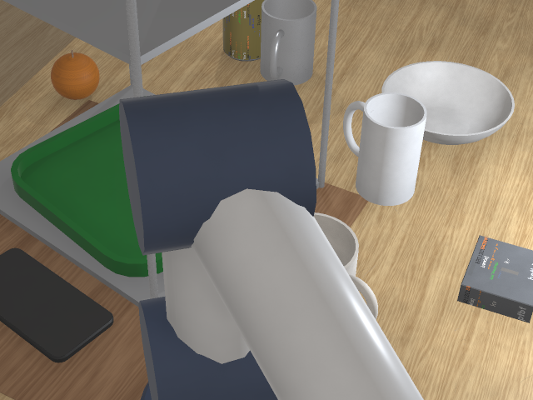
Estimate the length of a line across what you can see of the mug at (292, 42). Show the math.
Physical size: about 7.1 cm
Endpoints: (260, 41), (314, 43)
Size in pixels = sqrt((314 - 260)^2 + (43 - 41)^2) = 54 px
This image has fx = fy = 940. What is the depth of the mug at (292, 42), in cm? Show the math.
Distance from the camera = focal length * physical size / size in pixels = 940 * 7.1 / 54 = 123.6 cm
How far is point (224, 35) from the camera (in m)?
1.312
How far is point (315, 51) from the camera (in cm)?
134.5
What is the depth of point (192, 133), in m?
0.614
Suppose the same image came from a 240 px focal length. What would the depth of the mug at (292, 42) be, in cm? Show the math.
Distance from the camera = focal length * physical size / size in pixels = 240 * 7.1 / 54 = 31.6 cm
